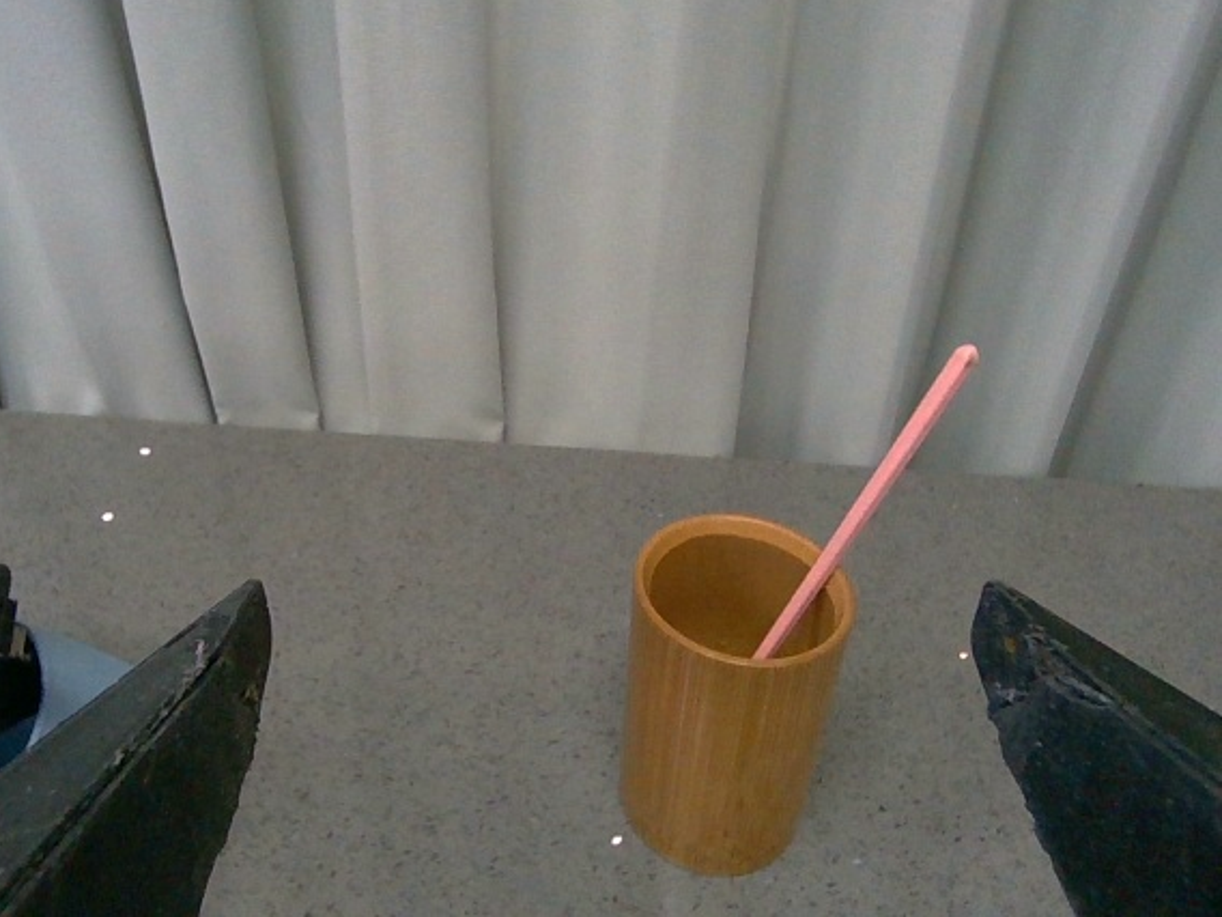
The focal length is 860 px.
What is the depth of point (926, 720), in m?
0.425
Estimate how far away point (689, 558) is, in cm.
35.8
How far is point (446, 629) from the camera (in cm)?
47.8
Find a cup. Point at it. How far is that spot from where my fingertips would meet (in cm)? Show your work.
Where the fingertips would meet: at (601, 603), depth ≈ 10.0 cm
Cup: at (721, 724), depth ≈ 31.0 cm
Forward = object depth − fingertip depth = 31.0 − 10.0 = 21.0 cm
Right of the fingertips ≈ 6.0 cm
Down from the fingertips ≈ 9.1 cm
Distance = √(forward² + right² + down²) = √(21.0² + 6.0² + 9.1²) = 23.7 cm
